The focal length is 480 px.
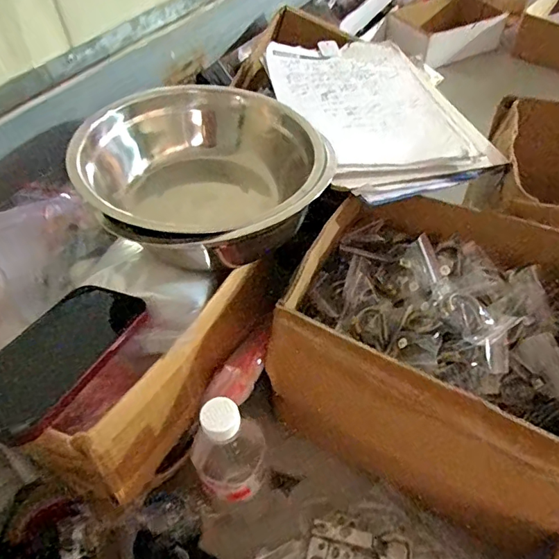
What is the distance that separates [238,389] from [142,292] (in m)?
0.13

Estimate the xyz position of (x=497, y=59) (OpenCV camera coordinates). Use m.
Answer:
(0.526, -0.531, 1.162)

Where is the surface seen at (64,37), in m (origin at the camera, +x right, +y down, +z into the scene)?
(-0.222, -0.250, 0.499)

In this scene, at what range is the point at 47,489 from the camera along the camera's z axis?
0.50 m

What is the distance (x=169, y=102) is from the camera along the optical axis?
1.794 ft

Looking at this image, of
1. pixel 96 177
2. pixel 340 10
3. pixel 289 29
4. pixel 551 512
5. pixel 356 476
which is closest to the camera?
pixel 551 512

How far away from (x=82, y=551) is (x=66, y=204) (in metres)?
0.37

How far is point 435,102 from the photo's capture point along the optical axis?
0.66 meters

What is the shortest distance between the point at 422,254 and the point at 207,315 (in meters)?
0.25

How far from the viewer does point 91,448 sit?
35.9cm

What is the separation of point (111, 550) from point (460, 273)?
0.45 metres

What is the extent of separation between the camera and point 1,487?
507mm

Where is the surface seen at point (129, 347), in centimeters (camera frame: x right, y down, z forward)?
(-13.3, 6.0, 42.6)

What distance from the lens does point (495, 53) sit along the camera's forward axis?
1.17 m

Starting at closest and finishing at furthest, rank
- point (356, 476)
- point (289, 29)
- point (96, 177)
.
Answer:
point (96, 177), point (356, 476), point (289, 29)

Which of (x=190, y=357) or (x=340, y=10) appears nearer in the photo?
(x=190, y=357)

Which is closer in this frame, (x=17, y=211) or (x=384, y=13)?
(x=17, y=211)

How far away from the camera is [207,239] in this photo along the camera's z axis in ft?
1.33

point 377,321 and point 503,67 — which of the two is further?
point 503,67

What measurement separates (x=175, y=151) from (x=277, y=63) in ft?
0.77

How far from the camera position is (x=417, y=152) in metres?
0.58

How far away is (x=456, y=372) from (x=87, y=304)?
0.35 m

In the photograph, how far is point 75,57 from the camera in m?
0.53
